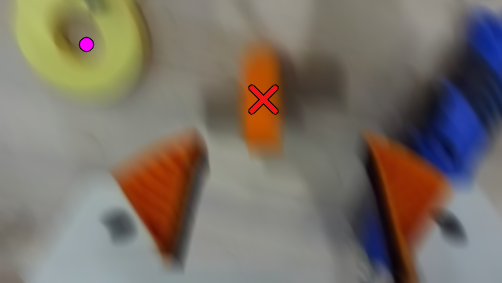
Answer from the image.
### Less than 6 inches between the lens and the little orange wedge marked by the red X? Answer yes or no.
no

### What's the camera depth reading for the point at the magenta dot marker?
~10.8 inches

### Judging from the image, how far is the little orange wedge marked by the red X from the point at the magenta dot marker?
~6.2 inches

